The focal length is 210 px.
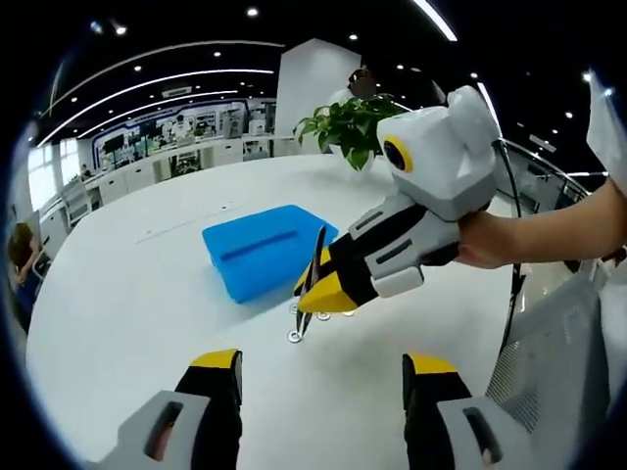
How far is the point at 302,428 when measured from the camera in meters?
0.128

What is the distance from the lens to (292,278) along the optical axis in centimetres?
27.4

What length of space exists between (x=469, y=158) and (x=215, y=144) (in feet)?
8.698

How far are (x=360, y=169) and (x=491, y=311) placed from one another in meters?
0.538

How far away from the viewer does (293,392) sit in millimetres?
156

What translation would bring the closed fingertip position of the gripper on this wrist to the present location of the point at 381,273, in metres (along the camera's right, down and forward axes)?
(0.032, -0.045, 0.008)

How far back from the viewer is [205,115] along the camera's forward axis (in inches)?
144.61

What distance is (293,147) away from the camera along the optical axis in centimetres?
284.4

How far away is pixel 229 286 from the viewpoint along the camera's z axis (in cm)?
21.3

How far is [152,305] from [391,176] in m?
0.941

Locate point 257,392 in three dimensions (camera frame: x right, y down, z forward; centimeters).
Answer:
(-6.2, 12.9, 15.1)

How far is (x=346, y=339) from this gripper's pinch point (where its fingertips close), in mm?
104

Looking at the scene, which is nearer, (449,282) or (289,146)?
(449,282)

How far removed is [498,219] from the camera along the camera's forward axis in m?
0.113

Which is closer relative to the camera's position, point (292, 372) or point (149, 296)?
point (292, 372)

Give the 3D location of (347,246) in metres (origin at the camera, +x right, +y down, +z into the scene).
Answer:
(0.019, -0.005, 0.164)

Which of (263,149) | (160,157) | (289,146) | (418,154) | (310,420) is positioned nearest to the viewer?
(418,154)

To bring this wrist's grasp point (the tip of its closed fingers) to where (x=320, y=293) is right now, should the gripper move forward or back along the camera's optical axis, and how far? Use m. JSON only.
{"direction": "forward", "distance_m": 0.033}

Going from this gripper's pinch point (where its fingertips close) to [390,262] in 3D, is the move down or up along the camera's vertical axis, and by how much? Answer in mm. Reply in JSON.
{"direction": "up", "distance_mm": 52}

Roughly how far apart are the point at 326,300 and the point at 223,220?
35.2 centimetres

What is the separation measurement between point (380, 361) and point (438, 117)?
216mm

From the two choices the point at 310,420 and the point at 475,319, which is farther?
the point at 475,319

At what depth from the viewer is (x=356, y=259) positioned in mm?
146

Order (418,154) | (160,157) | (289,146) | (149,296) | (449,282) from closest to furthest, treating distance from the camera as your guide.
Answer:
1. (418,154)
2. (149,296)
3. (449,282)
4. (160,157)
5. (289,146)

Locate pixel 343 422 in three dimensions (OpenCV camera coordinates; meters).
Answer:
(0.017, 0.149, 0.134)

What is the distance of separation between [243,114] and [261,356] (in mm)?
5756

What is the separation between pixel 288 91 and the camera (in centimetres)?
247.4
